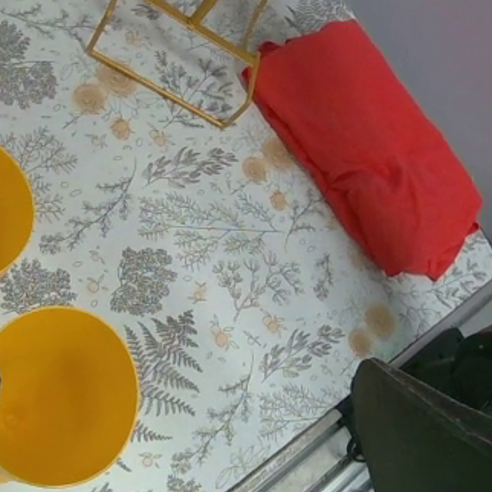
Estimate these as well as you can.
What would the red cloth at (x=390, y=179) measure tip to tip? A rough figure will do. Tell me briefly. Answer: 308 mm.
